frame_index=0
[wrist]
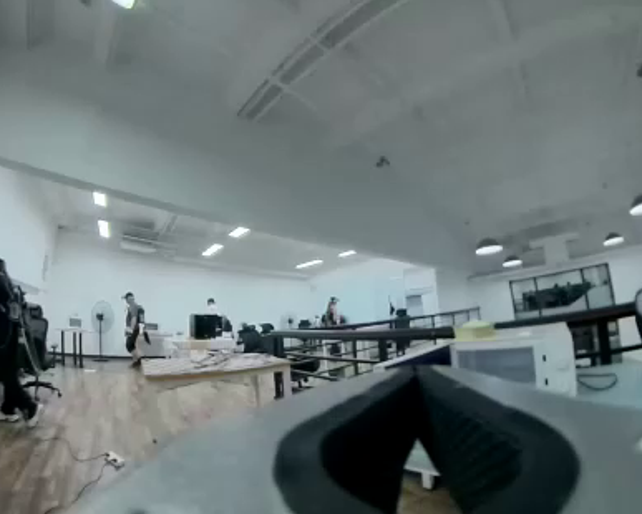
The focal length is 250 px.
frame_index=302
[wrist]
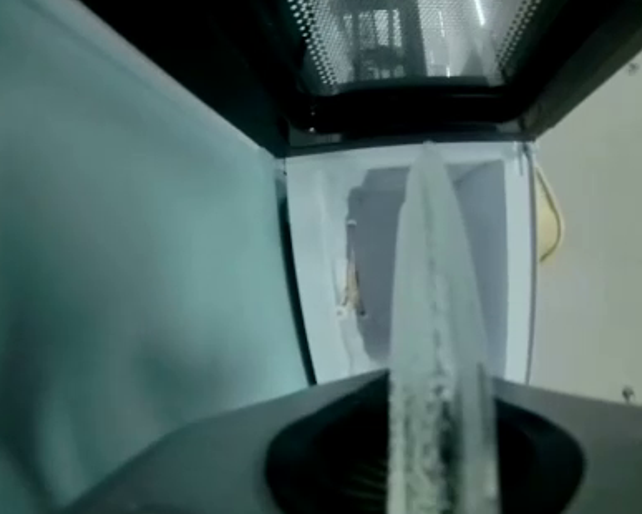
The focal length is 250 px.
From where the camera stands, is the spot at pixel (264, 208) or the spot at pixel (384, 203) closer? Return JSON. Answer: {"value": "spot at pixel (264, 208)"}
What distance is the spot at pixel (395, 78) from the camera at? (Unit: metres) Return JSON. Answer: {"value_m": 0.13}
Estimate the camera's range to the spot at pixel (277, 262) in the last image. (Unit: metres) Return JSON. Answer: {"value_m": 0.24}
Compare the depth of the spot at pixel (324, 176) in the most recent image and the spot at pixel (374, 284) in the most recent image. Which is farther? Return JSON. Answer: {"value": "spot at pixel (374, 284) in the most recent image"}
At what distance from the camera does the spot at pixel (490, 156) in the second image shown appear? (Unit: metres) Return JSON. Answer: {"value_m": 0.18}
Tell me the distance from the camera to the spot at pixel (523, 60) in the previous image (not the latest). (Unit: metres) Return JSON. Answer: {"value_m": 1.60}
